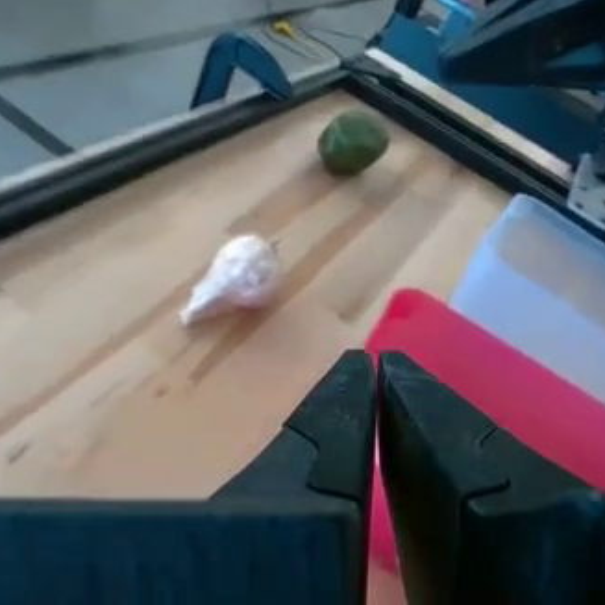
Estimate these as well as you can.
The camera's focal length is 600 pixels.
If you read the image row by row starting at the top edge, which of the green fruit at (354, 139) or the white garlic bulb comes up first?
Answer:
the green fruit
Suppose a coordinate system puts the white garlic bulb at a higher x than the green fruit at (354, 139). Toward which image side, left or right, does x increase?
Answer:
left
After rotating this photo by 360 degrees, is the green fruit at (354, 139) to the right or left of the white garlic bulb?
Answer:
right
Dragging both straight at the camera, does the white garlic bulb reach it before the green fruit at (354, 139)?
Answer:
yes
